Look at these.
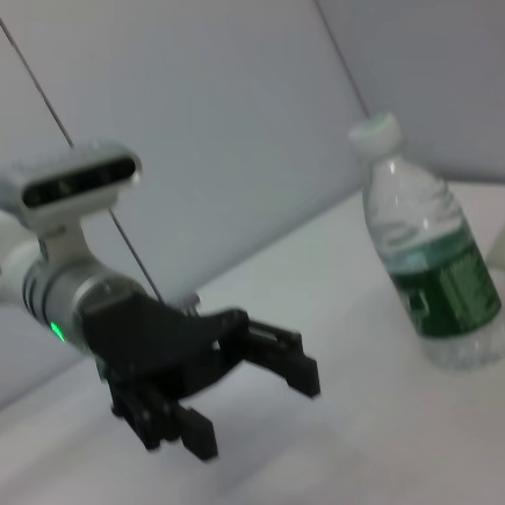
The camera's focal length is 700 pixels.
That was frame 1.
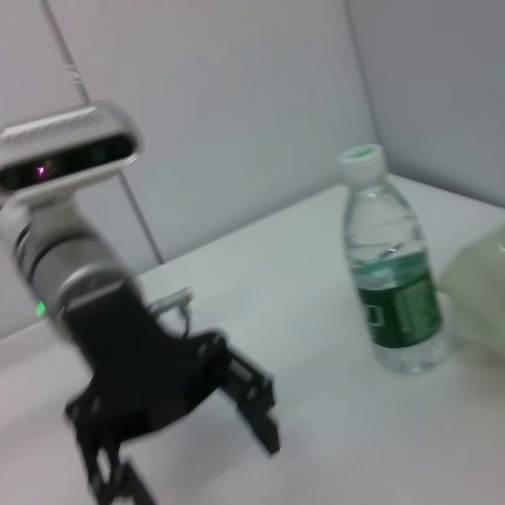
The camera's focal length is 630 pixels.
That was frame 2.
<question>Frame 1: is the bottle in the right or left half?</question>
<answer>right</answer>
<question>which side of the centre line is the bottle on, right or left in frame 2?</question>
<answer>right</answer>
